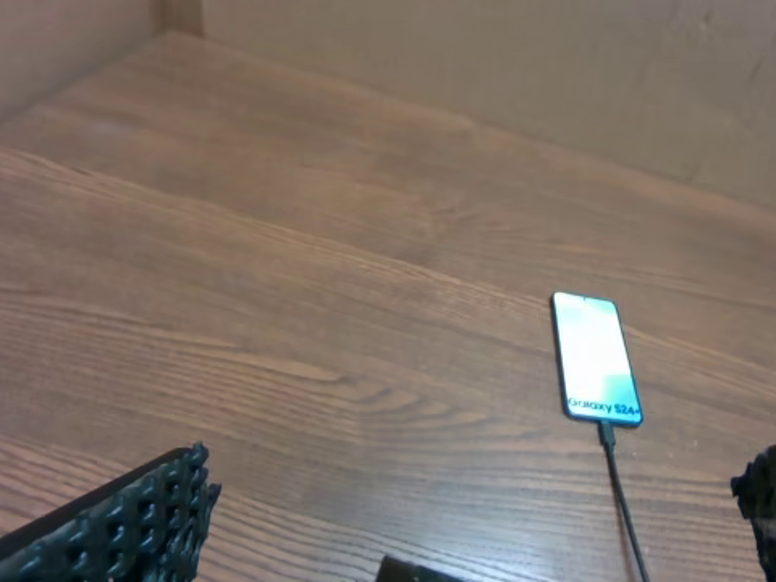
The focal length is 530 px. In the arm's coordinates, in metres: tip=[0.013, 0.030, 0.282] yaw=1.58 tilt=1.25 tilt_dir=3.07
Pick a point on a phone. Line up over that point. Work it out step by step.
Phone: at (600, 393)
Spot straight below the gripper: below the picture
Offset right in the picture ≈ 0.214 m
Offset up in the picture ≈ 0.243 m
Picture right, in the arm's axes = (cos(yaw), sin(yaw)) = (cos(1.58), sin(1.58)) = (-0.009, 1.000)
Picture up, in the arm's axes = (-sin(yaw), cos(yaw)) = (-1.000, -0.009)
Move = offset right × picture right + offset up × picture up = 0.214 × (-0.009, 1.000) + 0.243 × (-1.000, -0.009) = (-0.245, 0.212) m
Goal = tip + move = (0.013, 0.030) + (-0.245, 0.212) = (-0.232, 0.242) m
Length of the move = √((-0.245)² + 0.212²) = 0.324 m
Lined up before moving (within 0.02 m)? 0.324 ≥ 0.02, so no
